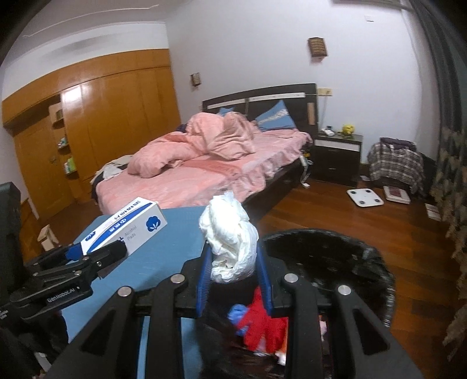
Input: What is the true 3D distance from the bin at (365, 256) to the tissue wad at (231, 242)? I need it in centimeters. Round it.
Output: Approx. 30 cm.
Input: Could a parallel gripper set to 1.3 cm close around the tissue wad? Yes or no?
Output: No.
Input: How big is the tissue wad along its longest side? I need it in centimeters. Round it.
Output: Approx. 6 cm.
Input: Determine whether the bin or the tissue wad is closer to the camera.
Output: The tissue wad.
